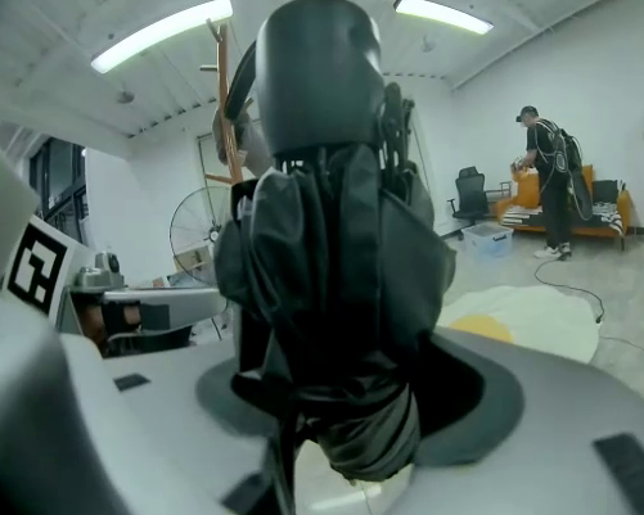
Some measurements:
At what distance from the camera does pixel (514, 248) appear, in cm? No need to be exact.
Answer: It's 166 centimeters away.
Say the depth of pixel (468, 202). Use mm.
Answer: Around 2599 millimeters.
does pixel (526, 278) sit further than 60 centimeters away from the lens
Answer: Yes
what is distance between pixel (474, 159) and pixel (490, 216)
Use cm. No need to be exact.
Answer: Approximately 119 centimeters.
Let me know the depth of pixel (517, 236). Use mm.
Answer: Estimated at 1839 millimeters.
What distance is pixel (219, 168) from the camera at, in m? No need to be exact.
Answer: Looks like 2.61 meters.
